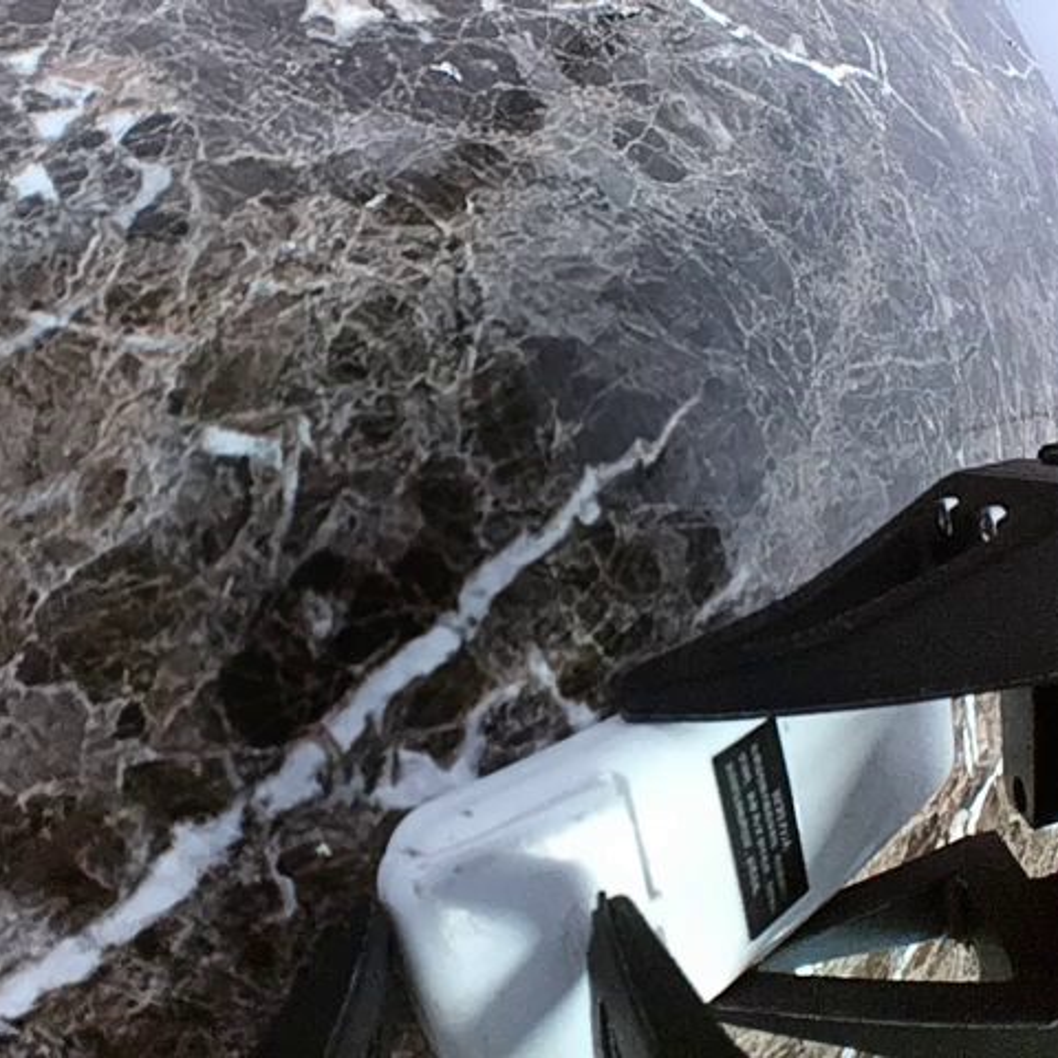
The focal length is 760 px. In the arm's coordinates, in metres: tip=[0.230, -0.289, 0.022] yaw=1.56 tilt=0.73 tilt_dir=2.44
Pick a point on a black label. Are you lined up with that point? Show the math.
Black label: at (752, 781)
Spot straight below the gripper: (490, 932)
Offset right in the image ≈ 0.047 m
Offset up in the image ≈ 0.015 m
Image right, in the arm's axes = (cos(yaw), sin(yaw)) = (cos(1.56), sin(1.56)) = (0.011, 1.000)
Image up, in the arm's axes = (-sin(yaw), cos(yaw)) = (-1.000, 0.011)
Move = offset right × image right + offset up × image up = 0.047 × (0.011, 1.000) + 0.015 × (-1.000, 0.011) = (-0.014, 0.047) m
Goal = tip + move = (0.230, -0.289) + (-0.014, 0.047) = (0.216, -0.242) m
Distance to move = √((-0.014)² + 0.047²) = 0.049 m
Lined up (within 0.02 m)? 0.049 ≥ 0.02, so no
